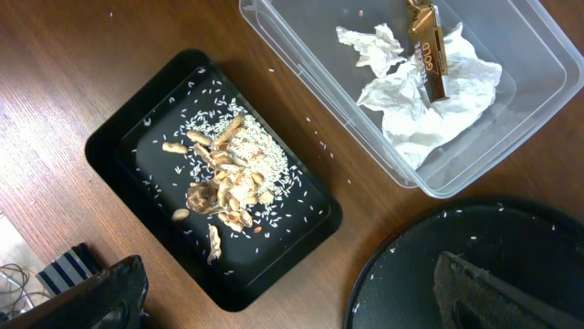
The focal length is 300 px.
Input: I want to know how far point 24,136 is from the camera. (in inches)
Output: 15.0 inches
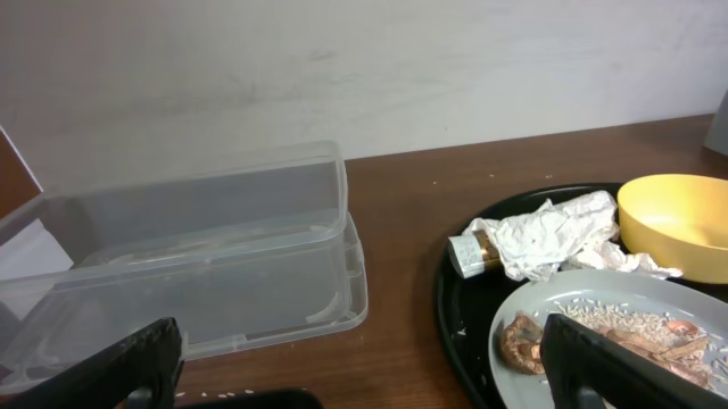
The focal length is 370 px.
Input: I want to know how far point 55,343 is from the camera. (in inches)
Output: 11.6 inches
